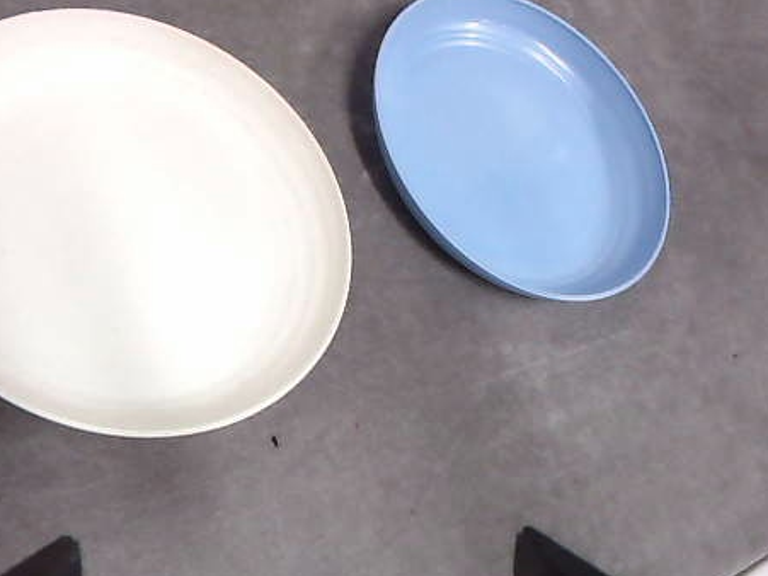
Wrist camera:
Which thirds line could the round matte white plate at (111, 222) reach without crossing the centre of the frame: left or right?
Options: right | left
left

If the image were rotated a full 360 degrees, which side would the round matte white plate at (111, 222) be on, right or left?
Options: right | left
left

